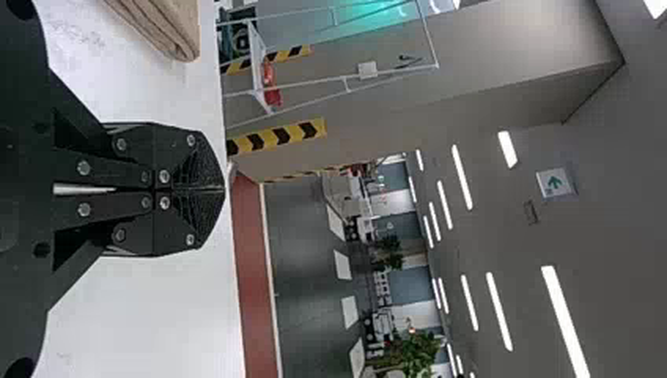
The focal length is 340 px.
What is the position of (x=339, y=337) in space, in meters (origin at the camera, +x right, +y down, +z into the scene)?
(0.007, 2.486, 5.636)

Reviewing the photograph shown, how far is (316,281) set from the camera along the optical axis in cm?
489.8

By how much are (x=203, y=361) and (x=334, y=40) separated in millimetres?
2432

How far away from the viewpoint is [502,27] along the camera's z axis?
7.469 feet

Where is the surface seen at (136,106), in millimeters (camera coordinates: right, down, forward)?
(-251, -100, 420)

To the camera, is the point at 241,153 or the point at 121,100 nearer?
the point at 121,100

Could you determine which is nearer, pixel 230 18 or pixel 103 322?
pixel 103 322

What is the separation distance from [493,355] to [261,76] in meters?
7.184

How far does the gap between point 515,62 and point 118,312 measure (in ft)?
8.144

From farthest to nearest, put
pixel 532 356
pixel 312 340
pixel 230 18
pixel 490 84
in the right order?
pixel 532 356, pixel 312 340, pixel 230 18, pixel 490 84

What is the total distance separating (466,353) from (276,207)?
8601 mm

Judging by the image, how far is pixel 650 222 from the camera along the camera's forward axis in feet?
7.024

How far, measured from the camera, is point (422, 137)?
2.732 metres

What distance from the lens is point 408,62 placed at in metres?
2.313

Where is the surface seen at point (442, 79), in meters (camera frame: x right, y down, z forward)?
(0.688, -0.713, 2.248)

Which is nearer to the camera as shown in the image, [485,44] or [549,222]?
[485,44]

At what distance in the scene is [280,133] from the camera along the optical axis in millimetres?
2371

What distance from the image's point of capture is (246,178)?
291.5 cm

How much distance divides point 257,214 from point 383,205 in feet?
32.025

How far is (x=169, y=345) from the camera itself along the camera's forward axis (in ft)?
1.281

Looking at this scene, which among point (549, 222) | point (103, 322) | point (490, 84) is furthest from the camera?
point (549, 222)

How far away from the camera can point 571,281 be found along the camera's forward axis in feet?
10.651

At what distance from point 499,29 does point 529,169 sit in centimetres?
188.9
